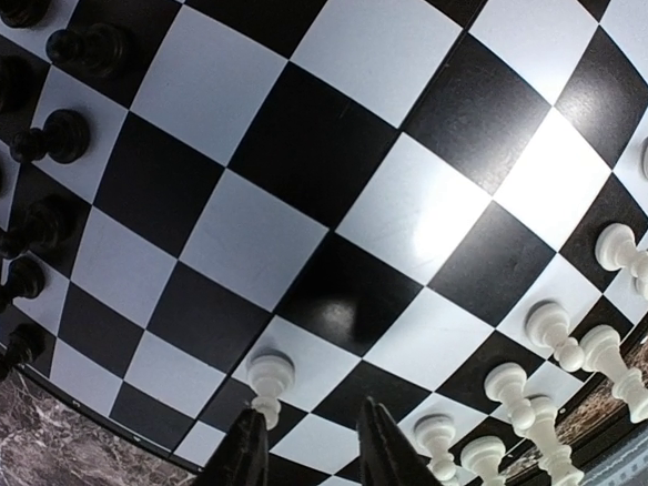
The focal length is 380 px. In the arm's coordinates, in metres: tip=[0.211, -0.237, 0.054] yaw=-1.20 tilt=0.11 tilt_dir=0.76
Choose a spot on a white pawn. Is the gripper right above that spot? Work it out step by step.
White pawn: pixel (505, 383)
Where the gripper would land: (316, 364)
Offset right in the image ~ 0.066 m
Offset up in the image ~ -0.007 m
Image right, in the arm's axes = (cos(yaw), sin(yaw)) = (cos(-1.20), sin(-1.20)) = (0.362, -0.932)
Image up, in the arm's axes = (-sin(yaw), cos(yaw)) = (0.932, 0.362)
Move = offset right * image right + offset up * image up = 0.066 * (0.362, -0.932) + (-0.007) * (0.932, 0.362) = (0.017, -0.064) m
New position = tip + move = (0.211, -0.237) + (0.017, -0.064) = (0.228, -0.301) m
Distance to move = sqrt(0.017**2 + (-0.064)**2) = 0.066 m
Lined up (within 0.02 m)? 0.066 >= 0.02, so no
